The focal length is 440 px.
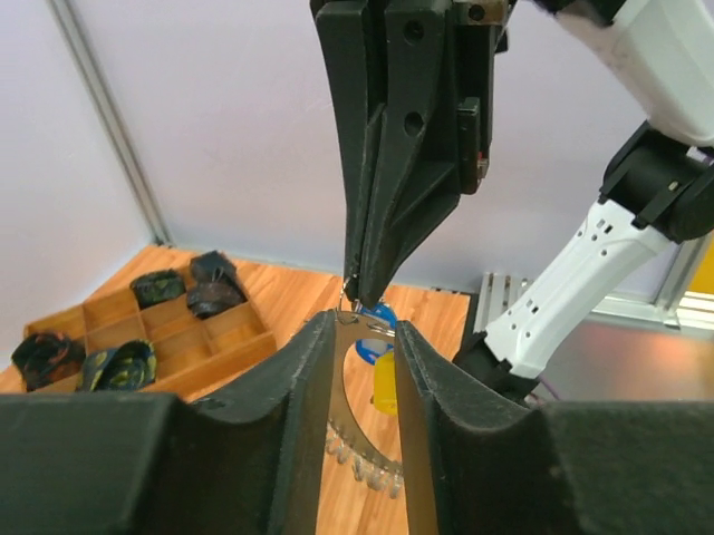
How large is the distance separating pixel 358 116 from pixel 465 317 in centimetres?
59.7

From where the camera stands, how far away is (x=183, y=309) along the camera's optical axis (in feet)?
2.437

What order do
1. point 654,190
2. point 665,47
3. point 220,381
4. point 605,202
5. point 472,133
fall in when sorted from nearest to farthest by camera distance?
point 472,133
point 665,47
point 654,190
point 605,202
point 220,381

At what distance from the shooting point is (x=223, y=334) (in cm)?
72.1

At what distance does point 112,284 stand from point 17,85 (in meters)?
0.375

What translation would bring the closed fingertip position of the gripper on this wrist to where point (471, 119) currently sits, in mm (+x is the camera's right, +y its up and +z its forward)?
(48, 86, 43)

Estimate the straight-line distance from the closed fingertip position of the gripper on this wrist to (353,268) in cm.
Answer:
4.8

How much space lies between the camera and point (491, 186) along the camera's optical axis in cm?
71.4

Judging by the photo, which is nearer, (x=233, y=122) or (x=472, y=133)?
(x=472, y=133)

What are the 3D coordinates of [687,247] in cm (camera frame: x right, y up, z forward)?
(48.7, 3.5, 64.8)

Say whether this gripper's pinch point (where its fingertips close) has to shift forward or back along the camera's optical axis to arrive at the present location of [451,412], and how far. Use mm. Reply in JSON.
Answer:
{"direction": "back", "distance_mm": 80}

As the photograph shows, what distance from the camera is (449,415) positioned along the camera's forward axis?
67 millimetres

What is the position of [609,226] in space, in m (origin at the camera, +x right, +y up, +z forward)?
(0.232, 0.042, 0.407)

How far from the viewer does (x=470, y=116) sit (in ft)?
0.628

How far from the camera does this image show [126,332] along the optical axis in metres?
0.707

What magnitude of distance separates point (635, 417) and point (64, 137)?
95.5 centimetres

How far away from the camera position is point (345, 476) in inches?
21.12

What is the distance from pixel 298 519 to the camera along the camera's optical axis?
8.0 cm

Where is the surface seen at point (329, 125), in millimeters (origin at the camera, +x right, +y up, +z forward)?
(-57, 244, 726)

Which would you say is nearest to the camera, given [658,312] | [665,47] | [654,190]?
[665,47]

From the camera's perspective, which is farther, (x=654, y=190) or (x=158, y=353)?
(x=158, y=353)

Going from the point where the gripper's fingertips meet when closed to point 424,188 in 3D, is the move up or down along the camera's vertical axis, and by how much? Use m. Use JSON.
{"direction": "up", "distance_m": 0.057}

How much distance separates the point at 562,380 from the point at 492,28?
57.2 cm

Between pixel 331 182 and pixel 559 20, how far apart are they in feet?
1.775

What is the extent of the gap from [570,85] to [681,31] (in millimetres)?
335

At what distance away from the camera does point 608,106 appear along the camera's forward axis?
23.32 inches

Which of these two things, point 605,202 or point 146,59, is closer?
point 605,202
